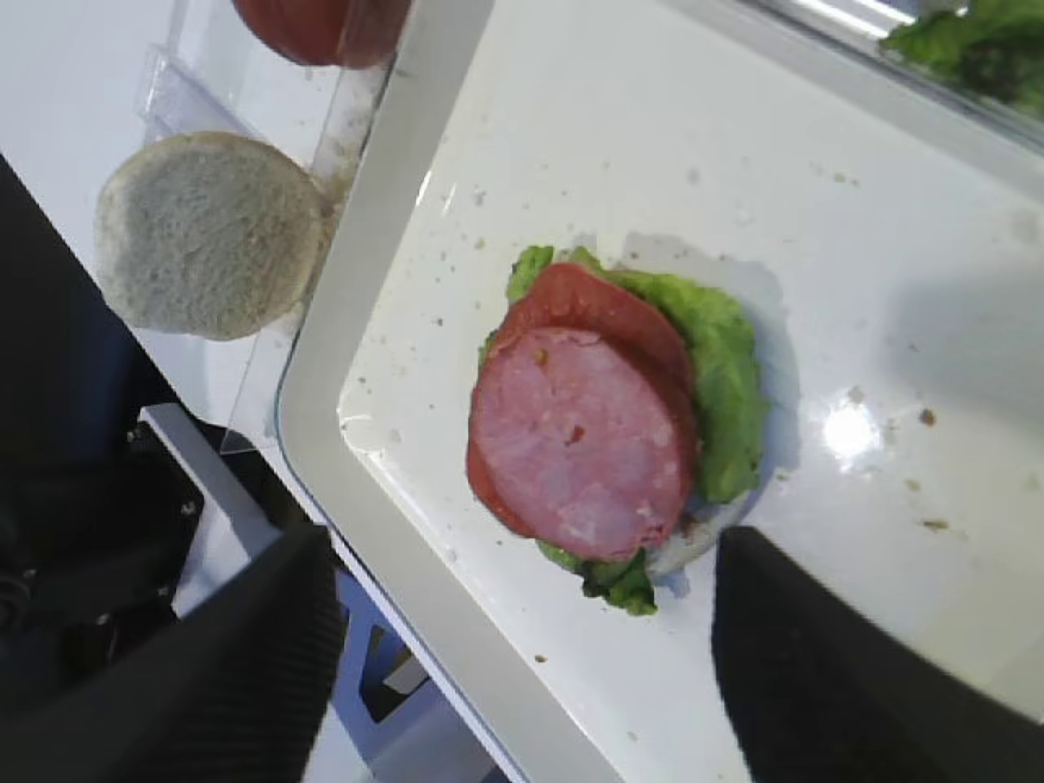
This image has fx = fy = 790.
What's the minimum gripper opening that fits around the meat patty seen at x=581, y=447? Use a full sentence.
The real-world width of the meat patty seen at x=581, y=447 is close to 6.4cm.
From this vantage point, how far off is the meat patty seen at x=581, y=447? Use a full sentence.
The distance from the camera to the meat patty seen at x=581, y=447 is 20.6cm.
